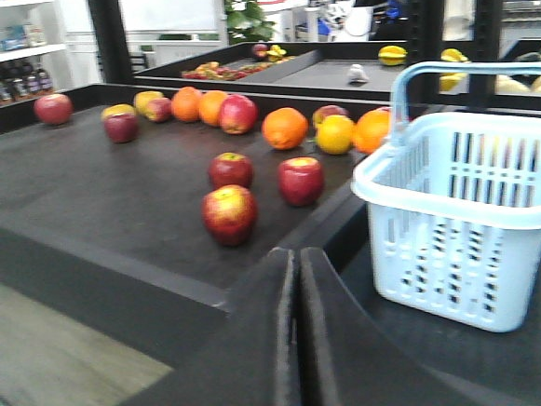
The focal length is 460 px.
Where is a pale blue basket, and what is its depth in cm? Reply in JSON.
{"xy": [470, 211], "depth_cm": 40.4}
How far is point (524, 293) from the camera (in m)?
0.44
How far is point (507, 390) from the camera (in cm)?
40.5
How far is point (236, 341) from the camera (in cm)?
7.5
